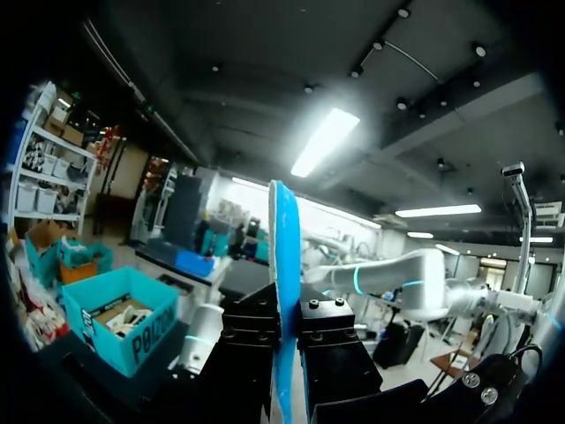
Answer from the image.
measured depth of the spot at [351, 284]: 540 mm
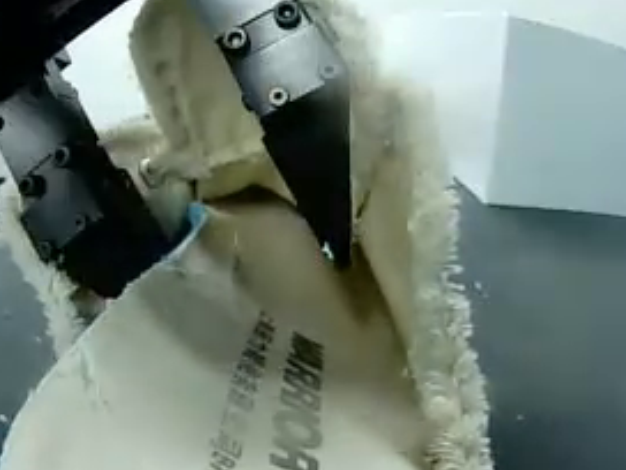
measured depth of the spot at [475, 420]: 82 mm
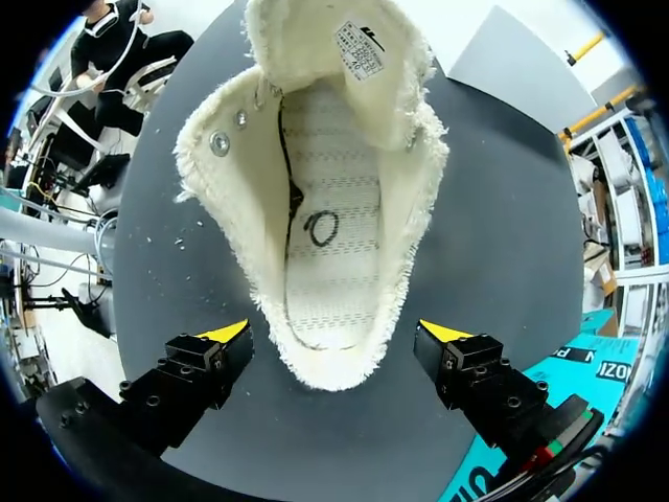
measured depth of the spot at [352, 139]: 168 mm
